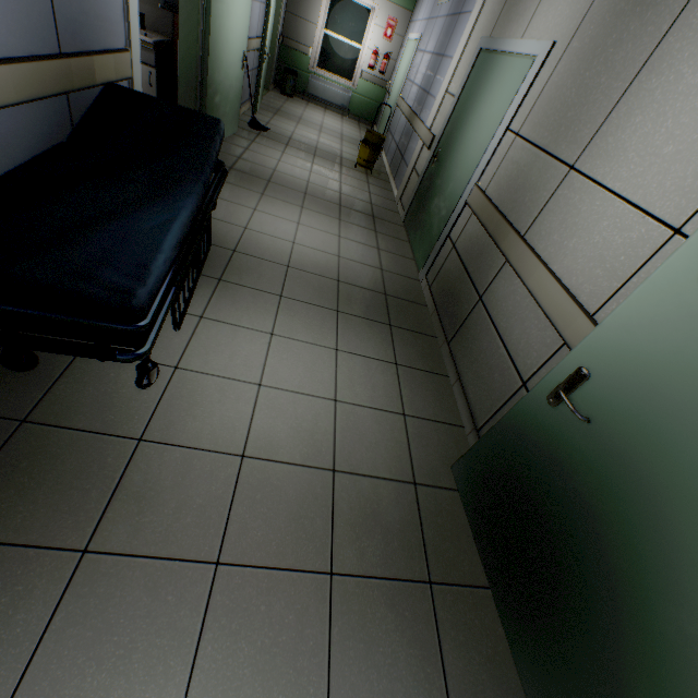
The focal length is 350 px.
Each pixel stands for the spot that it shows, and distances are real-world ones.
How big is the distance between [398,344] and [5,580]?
2.56 metres

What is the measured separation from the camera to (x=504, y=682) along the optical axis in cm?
150

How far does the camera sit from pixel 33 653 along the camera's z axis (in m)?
1.13

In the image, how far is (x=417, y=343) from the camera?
311 centimetres

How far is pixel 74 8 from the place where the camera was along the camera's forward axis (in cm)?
200

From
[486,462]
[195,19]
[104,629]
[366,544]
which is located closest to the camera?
[104,629]

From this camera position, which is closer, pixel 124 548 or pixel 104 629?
pixel 104 629

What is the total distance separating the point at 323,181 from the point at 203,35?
84.7 inches

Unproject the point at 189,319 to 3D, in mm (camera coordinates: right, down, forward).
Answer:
(-1106, -208, 2416)

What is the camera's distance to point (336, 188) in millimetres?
5379

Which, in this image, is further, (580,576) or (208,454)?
(208,454)

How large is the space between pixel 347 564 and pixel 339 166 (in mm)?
6336

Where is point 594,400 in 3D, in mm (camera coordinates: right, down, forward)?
(982, 207, 1394)

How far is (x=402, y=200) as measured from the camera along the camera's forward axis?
18.3 ft

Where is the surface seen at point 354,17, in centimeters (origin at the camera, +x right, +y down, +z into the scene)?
(15, -837, 883)

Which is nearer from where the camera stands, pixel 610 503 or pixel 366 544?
pixel 610 503

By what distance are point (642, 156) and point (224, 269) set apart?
2.79 m

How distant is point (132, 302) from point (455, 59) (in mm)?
5443

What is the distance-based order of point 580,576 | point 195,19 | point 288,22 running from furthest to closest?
point 288,22
point 195,19
point 580,576

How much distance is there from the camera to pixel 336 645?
1.41 meters

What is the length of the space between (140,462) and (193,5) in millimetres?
4600

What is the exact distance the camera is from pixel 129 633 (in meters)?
1.24

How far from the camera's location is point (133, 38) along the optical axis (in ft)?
8.48
